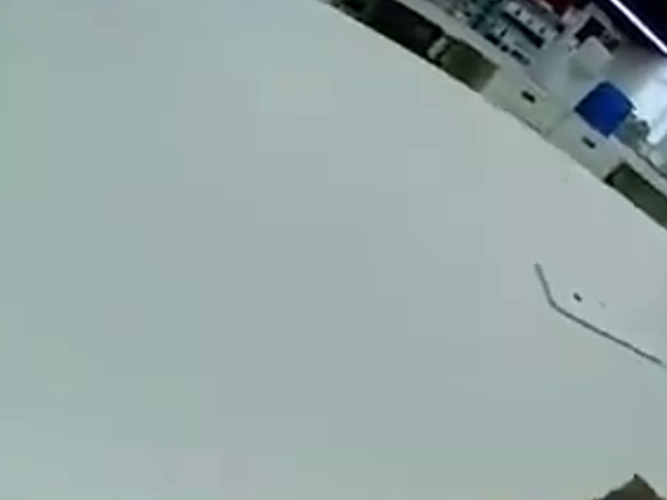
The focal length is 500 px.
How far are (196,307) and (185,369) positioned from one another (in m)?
0.028

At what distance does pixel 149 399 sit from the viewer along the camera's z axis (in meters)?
0.139

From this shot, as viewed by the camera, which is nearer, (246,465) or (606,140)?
(246,465)

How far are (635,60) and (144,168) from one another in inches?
309.87

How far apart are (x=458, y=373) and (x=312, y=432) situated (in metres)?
0.086

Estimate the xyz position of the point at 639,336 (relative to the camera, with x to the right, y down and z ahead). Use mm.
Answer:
(254, 69, 354)

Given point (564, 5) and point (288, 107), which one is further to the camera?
point (564, 5)

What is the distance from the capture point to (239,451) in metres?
0.139

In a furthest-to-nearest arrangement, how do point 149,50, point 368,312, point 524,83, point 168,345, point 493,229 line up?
point 524,83
point 493,229
point 149,50
point 368,312
point 168,345

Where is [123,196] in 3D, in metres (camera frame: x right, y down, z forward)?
(-0.093, -0.025, 0.203)

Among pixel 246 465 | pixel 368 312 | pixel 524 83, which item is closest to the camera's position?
pixel 246 465

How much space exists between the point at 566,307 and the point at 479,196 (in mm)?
129

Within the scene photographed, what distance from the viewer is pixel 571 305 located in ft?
1.092

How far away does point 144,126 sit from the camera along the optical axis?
0.251 meters

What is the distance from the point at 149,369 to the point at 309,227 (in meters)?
0.123

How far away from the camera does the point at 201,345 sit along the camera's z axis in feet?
0.540

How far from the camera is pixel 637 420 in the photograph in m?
0.251

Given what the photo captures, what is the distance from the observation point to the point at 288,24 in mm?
553

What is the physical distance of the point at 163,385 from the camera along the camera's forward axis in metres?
0.146

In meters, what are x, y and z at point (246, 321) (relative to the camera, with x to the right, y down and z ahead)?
(-0.033, 0.025, 0.182)

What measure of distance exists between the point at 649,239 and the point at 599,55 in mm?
1838

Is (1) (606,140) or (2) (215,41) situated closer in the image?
(2) (215,41)

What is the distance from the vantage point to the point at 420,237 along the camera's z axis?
0.301 meters
